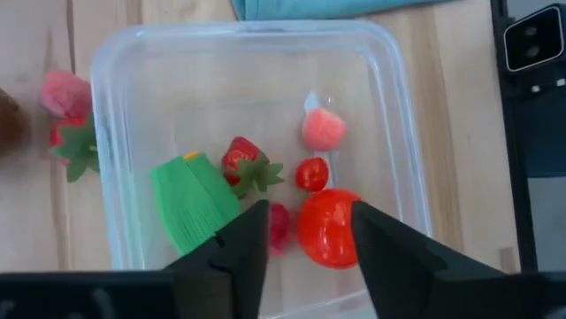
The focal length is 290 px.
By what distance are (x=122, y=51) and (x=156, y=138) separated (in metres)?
0.065

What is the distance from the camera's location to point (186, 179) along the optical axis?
0.161 meters

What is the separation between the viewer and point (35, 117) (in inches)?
7.25

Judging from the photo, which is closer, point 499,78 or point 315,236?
point 315,236

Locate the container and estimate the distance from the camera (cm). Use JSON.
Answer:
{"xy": [399, 133], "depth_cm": 25.3}

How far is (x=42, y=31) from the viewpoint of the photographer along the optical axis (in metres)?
0.188

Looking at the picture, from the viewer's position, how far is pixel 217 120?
0.701 feet

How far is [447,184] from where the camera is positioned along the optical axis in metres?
0.262

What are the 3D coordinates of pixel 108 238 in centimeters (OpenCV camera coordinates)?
(-11.9, 5.1, 19.0)

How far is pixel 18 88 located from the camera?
183 mm

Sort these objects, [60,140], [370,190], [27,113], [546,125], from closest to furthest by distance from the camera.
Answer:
1. [60,140]
2. [27,113]
3. [370,190]
4. [546,125]

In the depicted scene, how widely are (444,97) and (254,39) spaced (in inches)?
7.22

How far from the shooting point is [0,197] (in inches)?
6.95

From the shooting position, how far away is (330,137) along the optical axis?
0.701ft

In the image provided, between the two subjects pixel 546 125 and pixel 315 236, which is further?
pixel 546 125

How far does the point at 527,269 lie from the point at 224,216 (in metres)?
0.304

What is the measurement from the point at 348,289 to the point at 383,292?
0.167 metres

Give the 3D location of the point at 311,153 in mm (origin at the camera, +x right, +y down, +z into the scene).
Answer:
(21, -7, 231)
